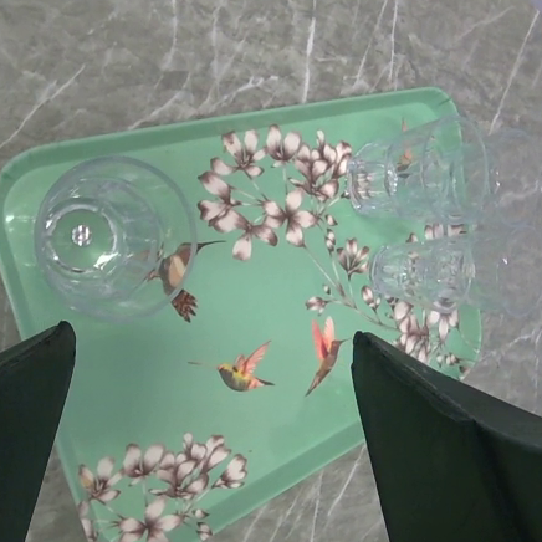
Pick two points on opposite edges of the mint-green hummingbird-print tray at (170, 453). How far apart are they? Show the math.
Real size ≈ 31.2 cm
Edge pixels: (213, 119), (274, 495)
Apparent size = √((274 - 213)² + (495 - 119)²) = 381 px
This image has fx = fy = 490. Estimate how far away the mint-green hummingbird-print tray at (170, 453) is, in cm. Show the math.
Distance = focal length · real size / apparent size = 490 · 31.2 / 381 = 40.1 cm
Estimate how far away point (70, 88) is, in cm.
31.4
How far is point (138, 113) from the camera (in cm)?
33.8
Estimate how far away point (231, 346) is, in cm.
38.8
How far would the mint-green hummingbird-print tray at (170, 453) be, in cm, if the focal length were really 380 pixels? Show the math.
Distance = focal length · real size / apparent size = 380 · 31.2 / 381 = 31.1 cm
